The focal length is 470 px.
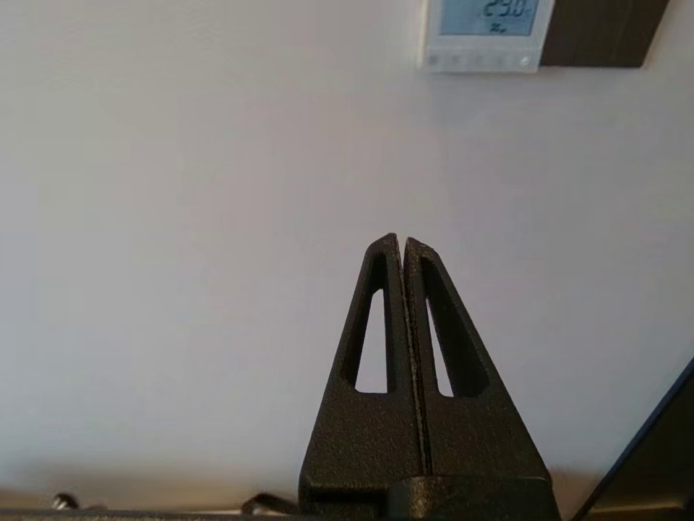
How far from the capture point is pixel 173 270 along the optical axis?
46.3cm

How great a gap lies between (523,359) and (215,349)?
372mm

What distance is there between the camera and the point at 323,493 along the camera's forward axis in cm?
6.5

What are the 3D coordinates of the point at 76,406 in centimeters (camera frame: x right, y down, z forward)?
(-32.9, 17.8, 57.8)

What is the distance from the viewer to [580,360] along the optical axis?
588mm

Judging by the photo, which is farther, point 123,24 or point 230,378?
point 230,378

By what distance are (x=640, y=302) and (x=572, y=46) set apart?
326mm

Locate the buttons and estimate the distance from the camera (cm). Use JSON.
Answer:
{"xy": [477, 61], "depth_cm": 35.0}

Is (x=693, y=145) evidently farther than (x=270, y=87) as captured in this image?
Yes

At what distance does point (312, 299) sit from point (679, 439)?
682 millimetres

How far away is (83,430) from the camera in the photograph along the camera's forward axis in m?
0.607

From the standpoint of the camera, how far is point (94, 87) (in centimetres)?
35.7

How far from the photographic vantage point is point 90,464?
657 millimetres

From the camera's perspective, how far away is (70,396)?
56.6 centimetres

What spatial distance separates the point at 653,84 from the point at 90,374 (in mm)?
635

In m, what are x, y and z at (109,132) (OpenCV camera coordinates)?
(-0.187, -0.101, 0.378)

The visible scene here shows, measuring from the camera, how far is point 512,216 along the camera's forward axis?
449 millimetres
